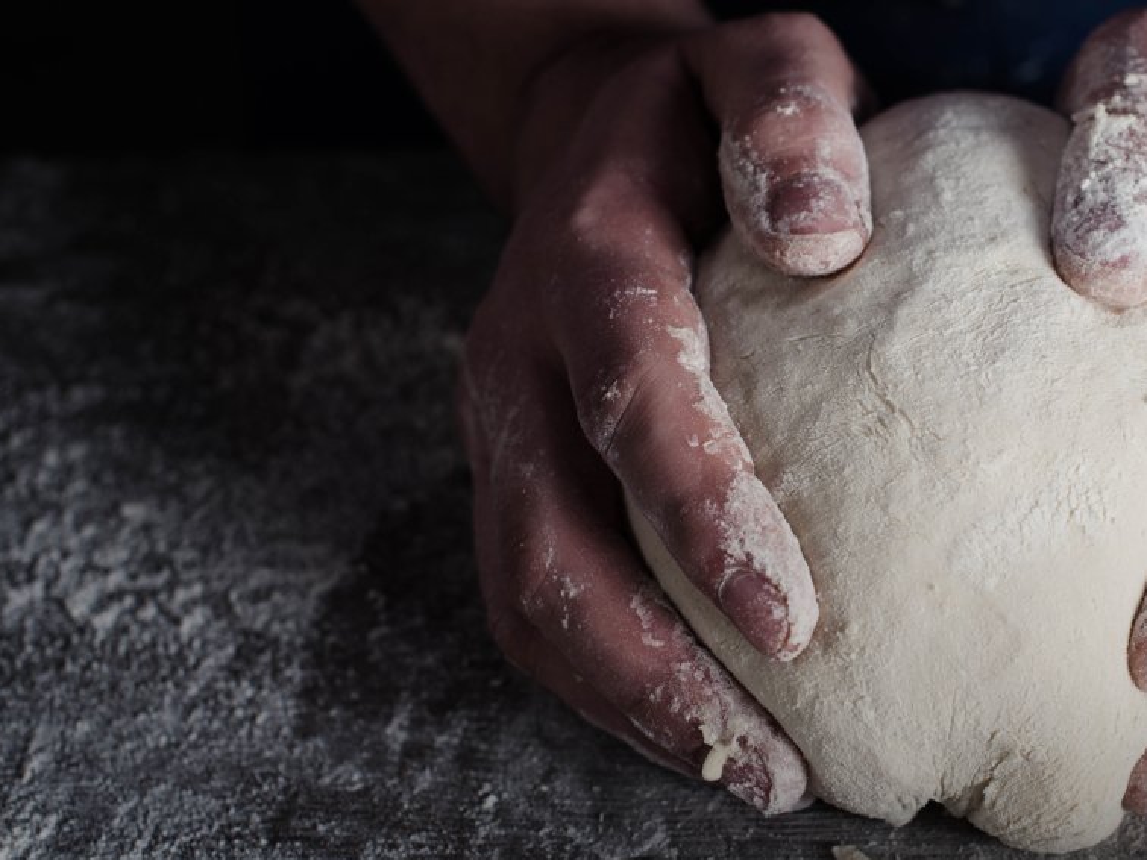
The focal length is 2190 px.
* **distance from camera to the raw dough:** 50.8cm
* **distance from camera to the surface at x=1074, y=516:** 50.6cm
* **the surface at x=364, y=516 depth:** 66.0cm
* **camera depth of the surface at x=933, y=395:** 51.7cm
